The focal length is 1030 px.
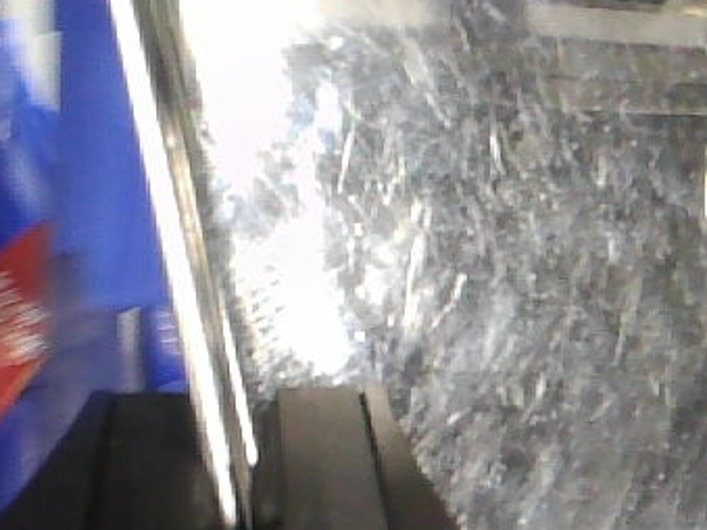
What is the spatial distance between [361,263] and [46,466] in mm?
64

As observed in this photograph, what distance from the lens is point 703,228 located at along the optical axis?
0.598ft

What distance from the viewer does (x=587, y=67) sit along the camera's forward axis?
0.569 ft

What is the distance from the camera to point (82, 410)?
11.0cm

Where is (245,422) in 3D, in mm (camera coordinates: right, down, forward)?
(-13, 18, 123)

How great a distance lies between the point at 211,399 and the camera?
11.1 centimetres

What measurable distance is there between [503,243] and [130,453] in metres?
0.08

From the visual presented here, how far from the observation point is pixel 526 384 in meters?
0.16

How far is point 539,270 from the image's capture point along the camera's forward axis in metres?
0.17

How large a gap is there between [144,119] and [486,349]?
0.200ft

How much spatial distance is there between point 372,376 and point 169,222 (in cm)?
3.7

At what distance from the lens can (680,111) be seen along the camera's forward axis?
0.18 m

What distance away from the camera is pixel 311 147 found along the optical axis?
0.15 metres

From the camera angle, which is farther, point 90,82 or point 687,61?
point 90,82

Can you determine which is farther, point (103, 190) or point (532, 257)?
point (103, 190)

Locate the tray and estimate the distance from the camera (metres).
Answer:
(514,226), 0.163 metres

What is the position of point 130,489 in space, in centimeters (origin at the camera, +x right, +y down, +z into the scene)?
(-2.1, 2.1, 9.7)

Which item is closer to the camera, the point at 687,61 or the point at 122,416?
the point at 122,416
